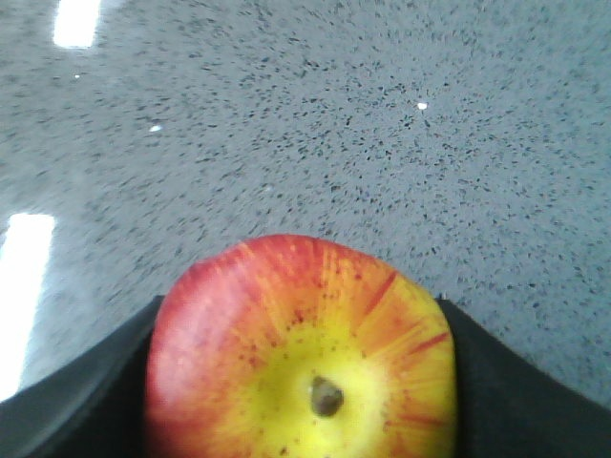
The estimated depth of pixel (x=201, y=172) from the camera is 231 mm.
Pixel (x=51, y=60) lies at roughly 245 mm from the camera.
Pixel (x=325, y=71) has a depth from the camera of 255 mm.
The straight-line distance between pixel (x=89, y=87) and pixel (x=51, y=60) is 26 mm.
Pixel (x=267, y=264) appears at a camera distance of 96 mm.
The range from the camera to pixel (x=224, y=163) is 234 mm.
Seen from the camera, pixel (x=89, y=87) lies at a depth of 241 mm.
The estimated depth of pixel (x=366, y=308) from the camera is 97 mm.
